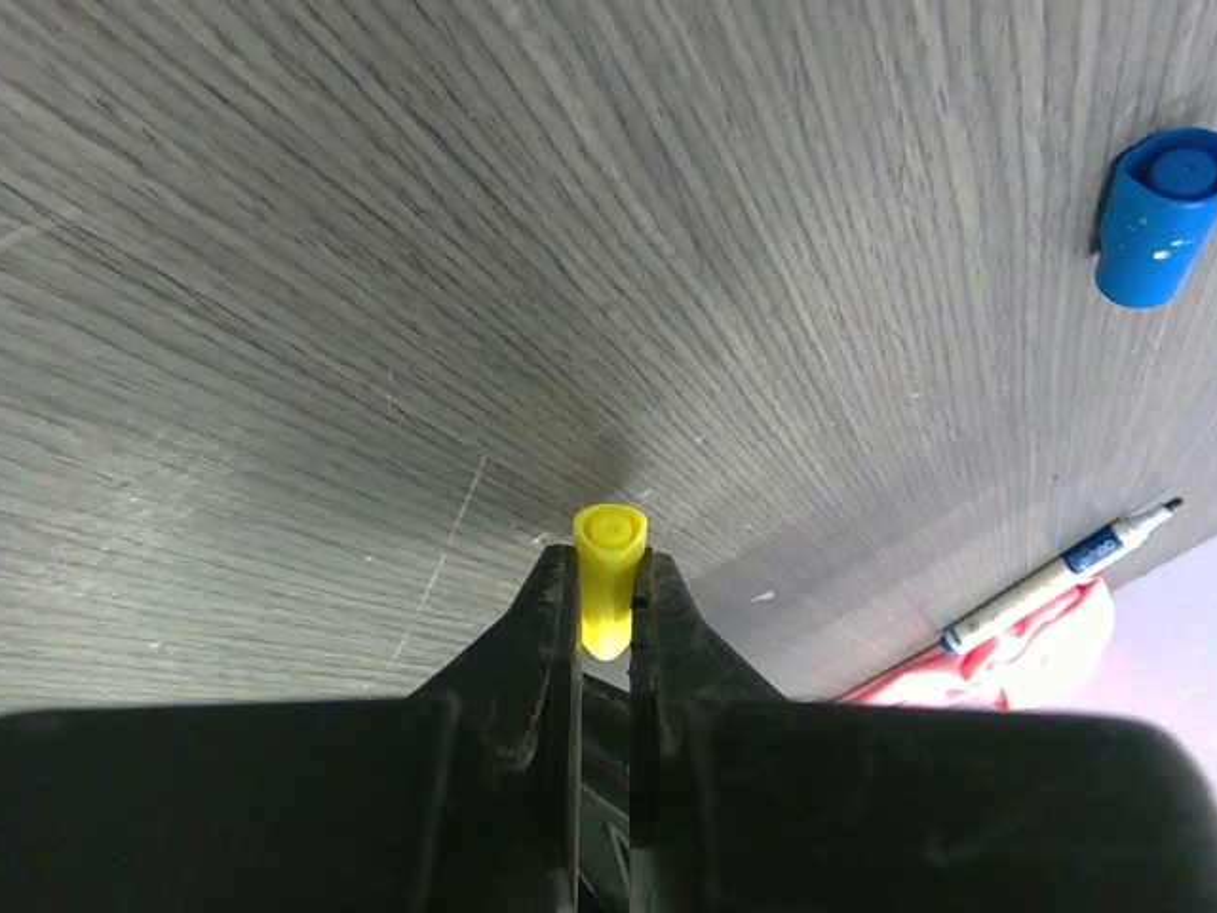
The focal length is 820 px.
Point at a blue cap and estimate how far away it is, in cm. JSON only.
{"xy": [1176, 175], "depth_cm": 12.7}
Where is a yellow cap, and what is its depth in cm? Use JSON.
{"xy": [611, 524], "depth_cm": 14.0}
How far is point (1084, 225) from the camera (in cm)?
14.4
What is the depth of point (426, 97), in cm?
7.5
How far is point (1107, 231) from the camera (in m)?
0.14
